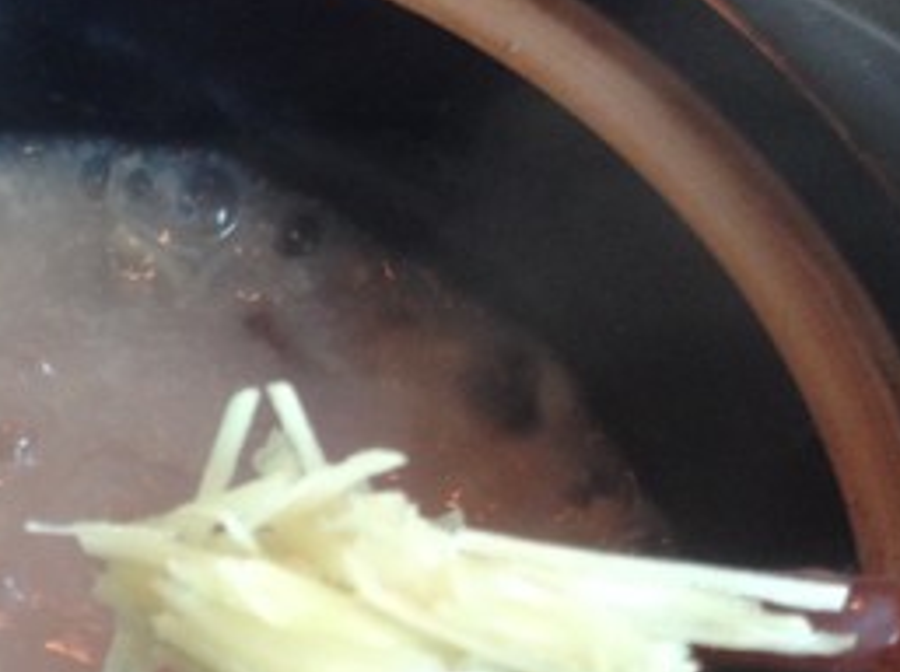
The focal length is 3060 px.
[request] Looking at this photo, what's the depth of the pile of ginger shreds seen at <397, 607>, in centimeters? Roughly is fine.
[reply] about 24 centimeters
